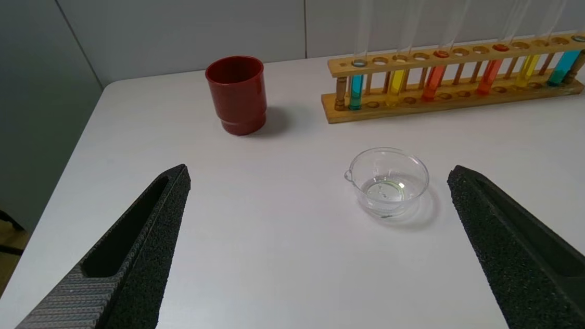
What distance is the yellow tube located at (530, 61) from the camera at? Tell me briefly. About 495 millimeters from the camera.
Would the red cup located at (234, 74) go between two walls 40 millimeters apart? No
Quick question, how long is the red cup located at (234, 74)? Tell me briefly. Roughly 117 millimeters at its longest.
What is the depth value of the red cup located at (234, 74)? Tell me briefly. Its depth is about 508 millimeters.
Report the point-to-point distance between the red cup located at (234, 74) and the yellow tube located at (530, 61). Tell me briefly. I'd say 443 millimeters.
